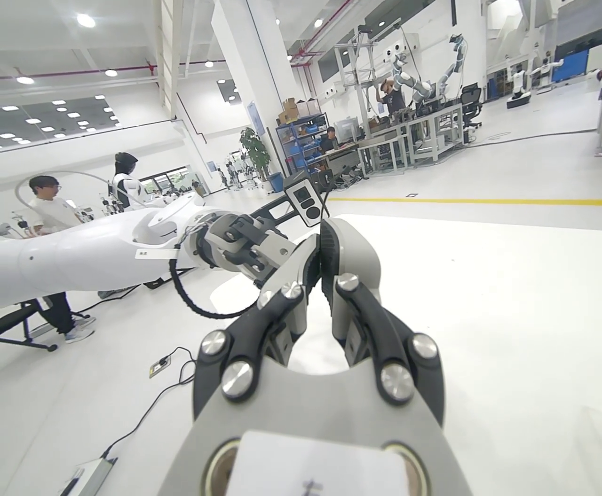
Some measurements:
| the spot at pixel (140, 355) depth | 156cm. |
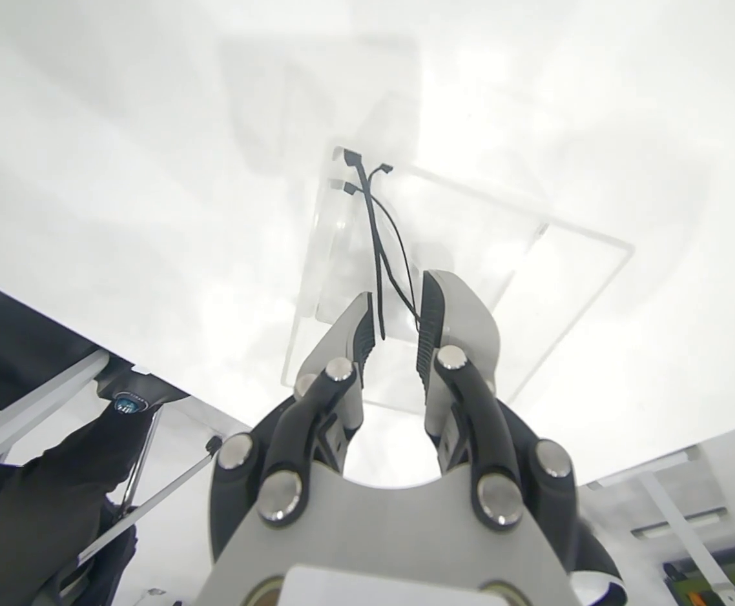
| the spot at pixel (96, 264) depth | 15cm. |
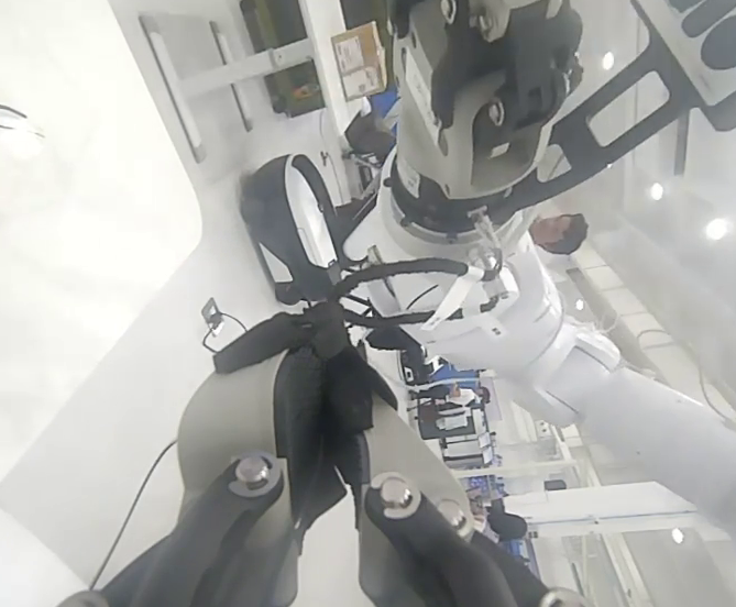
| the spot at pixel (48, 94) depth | 36cm. |
